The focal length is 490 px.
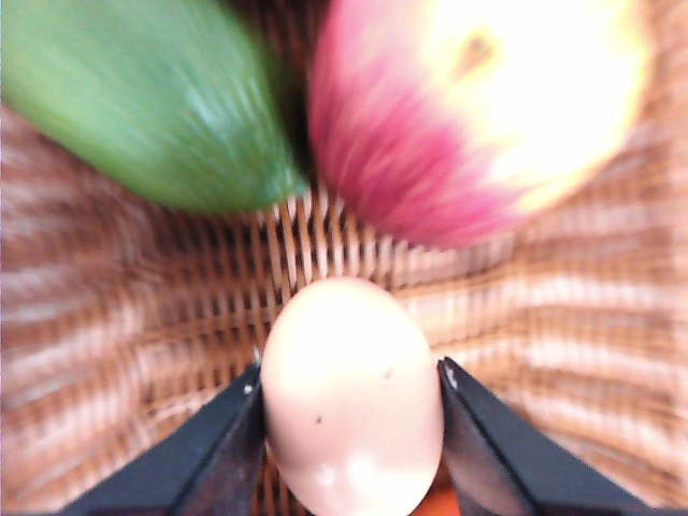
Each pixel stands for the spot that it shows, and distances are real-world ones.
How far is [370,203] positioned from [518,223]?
0.119 feet

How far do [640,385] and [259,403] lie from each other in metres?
0.108

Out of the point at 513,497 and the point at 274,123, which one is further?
the point at 274,123

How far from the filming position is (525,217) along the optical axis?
0.115 metres

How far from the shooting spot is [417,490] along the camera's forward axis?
4.27 inches

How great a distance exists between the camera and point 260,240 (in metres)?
0.163

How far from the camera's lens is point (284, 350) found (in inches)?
4.20

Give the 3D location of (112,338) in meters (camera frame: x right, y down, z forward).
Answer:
(-0.075, 0.025, 0.151)

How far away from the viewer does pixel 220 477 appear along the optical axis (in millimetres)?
86

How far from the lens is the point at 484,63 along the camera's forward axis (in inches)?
3.71

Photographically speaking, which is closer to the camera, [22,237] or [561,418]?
[22,237]

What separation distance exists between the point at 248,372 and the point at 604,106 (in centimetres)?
9.7

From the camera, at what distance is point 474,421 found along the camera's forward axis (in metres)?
0.093

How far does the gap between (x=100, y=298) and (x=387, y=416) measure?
97 mm

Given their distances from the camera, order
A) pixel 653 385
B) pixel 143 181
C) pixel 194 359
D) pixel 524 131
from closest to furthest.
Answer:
pixel 524 131
pixel 143 181
pixel 653 385
pixel 194 359

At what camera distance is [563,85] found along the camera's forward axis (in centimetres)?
9.6

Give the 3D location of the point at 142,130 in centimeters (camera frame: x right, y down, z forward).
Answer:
(-4.7, -2.8, 10.8)

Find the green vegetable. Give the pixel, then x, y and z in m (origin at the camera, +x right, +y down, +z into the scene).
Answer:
[140, 101], at (-0.046, -0.033, 0.105)
